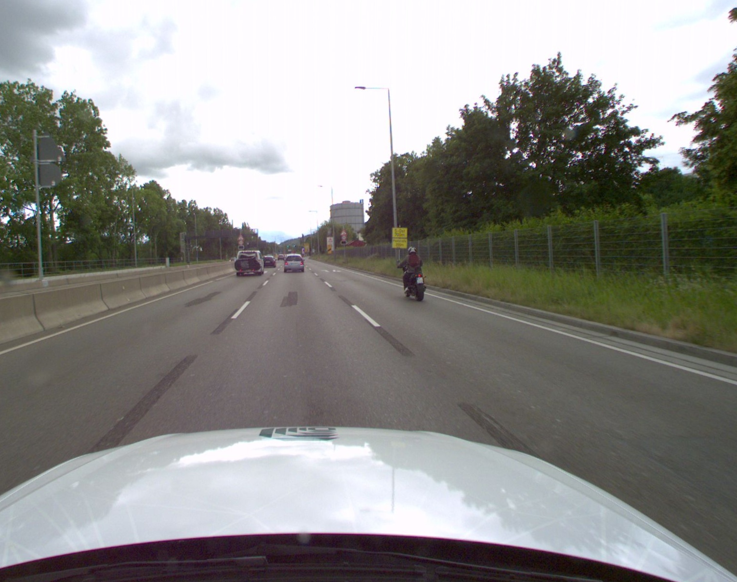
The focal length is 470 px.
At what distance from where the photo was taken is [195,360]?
6.54m

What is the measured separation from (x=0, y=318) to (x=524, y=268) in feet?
54.8

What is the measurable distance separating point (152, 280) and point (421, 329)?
12.2 m

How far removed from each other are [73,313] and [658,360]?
37.5 ft

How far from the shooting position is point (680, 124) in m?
17.5

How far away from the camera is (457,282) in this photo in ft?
57.7

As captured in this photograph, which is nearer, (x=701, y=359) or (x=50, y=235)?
(x=701, y=359)

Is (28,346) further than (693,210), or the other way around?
(693,210)

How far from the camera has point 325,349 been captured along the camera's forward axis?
744 cm

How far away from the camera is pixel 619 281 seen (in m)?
12.6

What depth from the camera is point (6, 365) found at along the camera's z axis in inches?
236

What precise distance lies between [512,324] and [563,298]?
7.97ft

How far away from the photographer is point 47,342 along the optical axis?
762 centimetres

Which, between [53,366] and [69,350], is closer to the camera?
[53,366]

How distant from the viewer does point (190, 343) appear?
7703 millimetres

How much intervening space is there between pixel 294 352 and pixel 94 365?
286cm

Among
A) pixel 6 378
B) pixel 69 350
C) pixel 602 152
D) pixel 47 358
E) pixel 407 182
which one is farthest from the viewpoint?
pixel 407 182

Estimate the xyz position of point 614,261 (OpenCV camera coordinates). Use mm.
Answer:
(7581, -989, 16303)

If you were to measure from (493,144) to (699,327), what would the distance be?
28690mm

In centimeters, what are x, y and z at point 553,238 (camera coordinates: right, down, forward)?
(693, -208, 1941)

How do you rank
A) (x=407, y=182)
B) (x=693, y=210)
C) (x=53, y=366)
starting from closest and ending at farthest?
(x=53, y=366), (x=693, y=210), (x=407, y=182)

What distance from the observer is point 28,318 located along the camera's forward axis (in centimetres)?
855

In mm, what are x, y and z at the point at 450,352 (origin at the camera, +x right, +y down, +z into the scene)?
(1151, 885, 7390)
